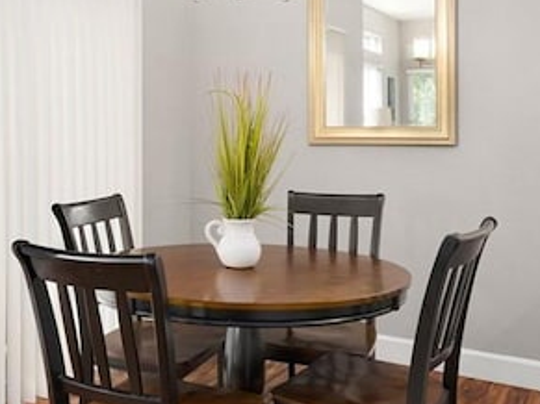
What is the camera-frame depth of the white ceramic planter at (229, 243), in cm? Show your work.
Opposite edges: (208, 242), (261, 242)
Real span across the line of sight ~ 17.6 cm
Apparent span = 261 - 208 = 53 px
Focal length ~ 660 px
Distance from the camera = focal length * real span / apparent span = 660 * 17.6 / 53 = 219.2 cm
